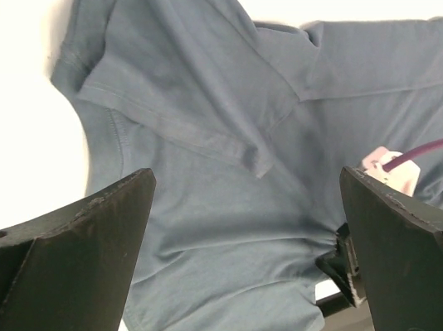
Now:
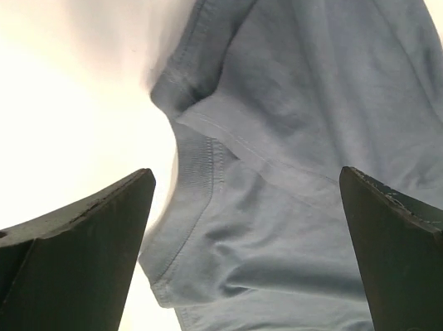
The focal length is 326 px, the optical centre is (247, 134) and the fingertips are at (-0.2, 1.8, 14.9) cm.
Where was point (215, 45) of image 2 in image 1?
[95, 30]
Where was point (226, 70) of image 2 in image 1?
[108, 44]
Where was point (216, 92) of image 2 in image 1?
[104, 60]
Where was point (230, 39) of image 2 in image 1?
[105, 24]
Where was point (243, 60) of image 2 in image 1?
[119, 39]
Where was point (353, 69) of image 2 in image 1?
[198, 34]
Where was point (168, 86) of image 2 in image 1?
[65, 68]
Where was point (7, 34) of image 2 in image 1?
out of view
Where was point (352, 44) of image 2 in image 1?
[189, 15]
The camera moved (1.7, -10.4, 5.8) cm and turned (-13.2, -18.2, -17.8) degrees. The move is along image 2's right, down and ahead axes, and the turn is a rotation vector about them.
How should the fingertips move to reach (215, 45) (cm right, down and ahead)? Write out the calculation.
In image 1: (95, 30)
Lens distortion: small
With the camera's turn undone = (95, 30) rotated by (13.2, 18.2, 17.8) degrees = (248, -77)
Disparity in y = -77 - 45 = -122 px
Pixels from centre = -77 - 134 = -211 px
Depth = (focal length * move down - pixels from centre * move ahead) / disparity = (326 * (-10.4) - (-211) * 5.8) / (-122) = (-3390.4 - (-1223.8)) / (-122) = -2166.6 / (-122) = 17.8 cm
Right of the camera = (x - centre x) * depth / focal length = (215 - 247) * 17.8 / 326 = -1.7 cm
Down from the camera = (y - centre y) * depth / focal length = (45 - 134) * 17.8 / 326 = -4.9 cm
From the fingertips = (right, down, depth) - fingertips = (-1.7, -4.9, 17.8) - (-0.2, 1.8, 14.9) = (-1.5, -6.7, 2.9) cm
Would the fingertips close on that exact spot? no
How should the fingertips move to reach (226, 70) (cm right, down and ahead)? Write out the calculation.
In image 1: (108, 44)
Lens distortion: small
With the camera's turn undone = (108, 44) rotated by (13.2, 18.2, 17.8) degrees = (256, -59)
Disparity in y = -59 - 70 = -129 px
Pixels from centre = -59 - 134 = -193 px
Depth = (focal length * move down - pixels from centre * move ahead) / disparity = (326 * (-10.4) - (-193) * 5.8) / (-129) = (-3390.4 - (-1119.4)) / (-129) = -2271 / (-129) = 17.6 cm
Right of the camera = (x - centre x) * depth / focal length = (226 - 247) * 17.6 / 326 = -1.1 cm
Down from the camera = (y - centre y) * depth / focal length = (70 - 134) * 17.6 / 326 = -3.5 cm
From the fingertips = (right, down, depth) - fingertips = (-1.1, -3.5, 17.6) - (-0.2, 1.8, 14.9) = (-0.9, -5.3, 2.7) cm
Would the fingertips close on that exact spot? no
